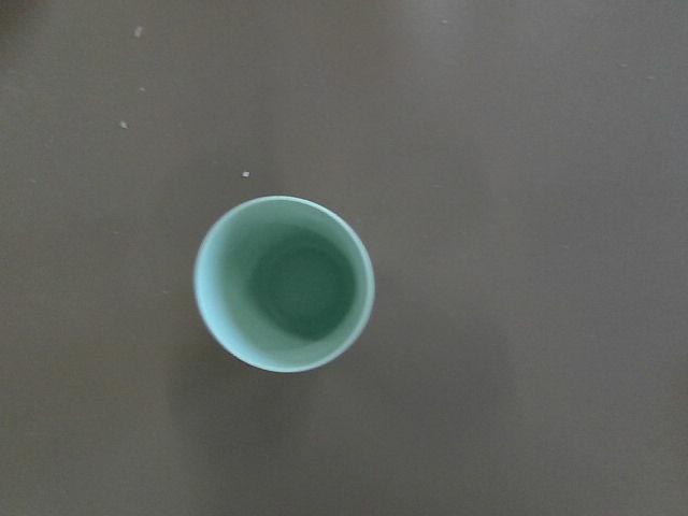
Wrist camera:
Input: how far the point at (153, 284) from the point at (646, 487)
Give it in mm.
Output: 311 mm
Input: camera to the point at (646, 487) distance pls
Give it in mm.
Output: 283 mm
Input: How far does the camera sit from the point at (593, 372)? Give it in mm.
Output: 289 mm
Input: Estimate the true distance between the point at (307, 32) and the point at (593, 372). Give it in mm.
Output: 266 mm
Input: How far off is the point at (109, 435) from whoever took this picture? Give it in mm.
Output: 300 mm
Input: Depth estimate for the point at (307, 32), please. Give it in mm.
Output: 310 mm
